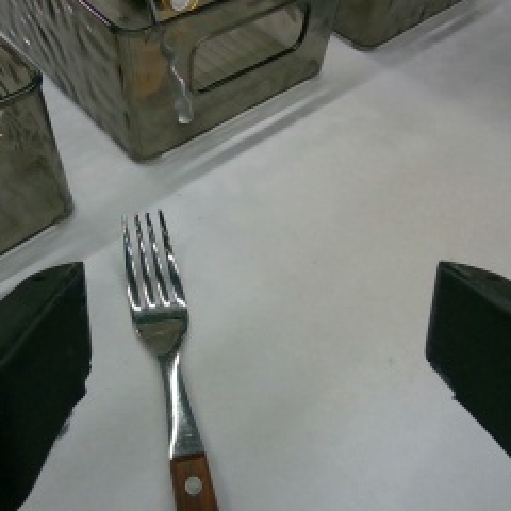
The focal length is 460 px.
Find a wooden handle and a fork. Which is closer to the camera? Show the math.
Wooden handle: at (190, 473), depth: about 16.0 cm
Fork: at (158, 311), depth: about 20.0 cm
Compare the depths: 16.0 < 20.0
Closer to the camera: wooden handle
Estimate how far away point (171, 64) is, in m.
0.215
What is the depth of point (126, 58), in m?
0.200
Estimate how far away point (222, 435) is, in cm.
17.5
